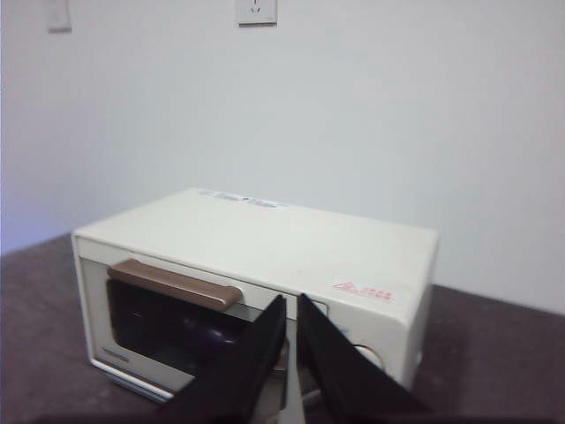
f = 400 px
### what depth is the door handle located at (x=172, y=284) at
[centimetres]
Maybe 35.9 centimetres.

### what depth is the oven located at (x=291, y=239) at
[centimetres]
Maybe 42.8 centimetres.

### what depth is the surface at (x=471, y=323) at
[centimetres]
Maybe 65.2 centimetres.

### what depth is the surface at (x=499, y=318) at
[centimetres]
Maybe 67.0 centimetres.

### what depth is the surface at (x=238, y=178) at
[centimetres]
Maybe 86.9 centimetres.

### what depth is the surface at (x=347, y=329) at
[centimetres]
Maybe 31.9 centimetres.

